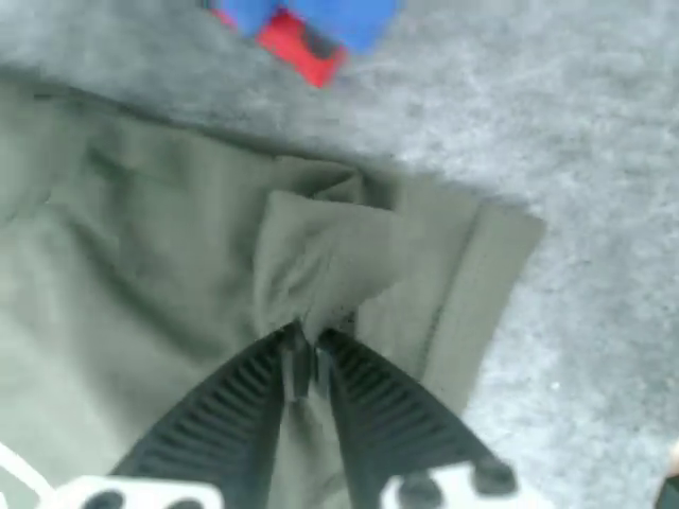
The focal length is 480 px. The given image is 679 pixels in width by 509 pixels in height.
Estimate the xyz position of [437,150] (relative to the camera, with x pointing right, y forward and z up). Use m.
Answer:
(0.027, 0.131, 0.029)

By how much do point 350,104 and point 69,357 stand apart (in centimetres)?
10.4

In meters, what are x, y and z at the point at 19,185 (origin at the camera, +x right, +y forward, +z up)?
(-0.082, 0.123, 0.018)

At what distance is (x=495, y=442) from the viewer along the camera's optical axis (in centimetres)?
15.6

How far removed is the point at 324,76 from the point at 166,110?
45 mm

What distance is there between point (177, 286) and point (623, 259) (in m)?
0.125

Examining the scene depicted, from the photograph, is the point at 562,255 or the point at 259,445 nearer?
the point at 259,445

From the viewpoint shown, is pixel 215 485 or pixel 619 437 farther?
pixel 619 437

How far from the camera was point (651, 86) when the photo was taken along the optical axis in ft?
0.403

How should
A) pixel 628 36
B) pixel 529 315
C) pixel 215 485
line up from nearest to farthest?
pixel 215 485
pixel 628 36
pixel 529 315

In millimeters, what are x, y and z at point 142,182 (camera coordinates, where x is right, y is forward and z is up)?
(-51, 127, 19)

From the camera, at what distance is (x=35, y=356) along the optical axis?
0.137 metres

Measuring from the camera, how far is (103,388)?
0.136 m

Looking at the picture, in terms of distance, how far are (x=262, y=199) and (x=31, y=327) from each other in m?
0.075

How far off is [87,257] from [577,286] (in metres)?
0.137

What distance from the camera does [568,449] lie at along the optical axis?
154 mm

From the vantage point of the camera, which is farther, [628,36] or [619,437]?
[619,437]

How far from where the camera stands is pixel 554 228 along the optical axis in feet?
0.443

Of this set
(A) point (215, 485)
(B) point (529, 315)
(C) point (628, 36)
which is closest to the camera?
(A) point (215, 485)

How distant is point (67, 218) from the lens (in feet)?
0.416

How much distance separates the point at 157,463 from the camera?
82 mm

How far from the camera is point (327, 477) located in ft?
0.477

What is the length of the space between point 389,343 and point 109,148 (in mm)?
91
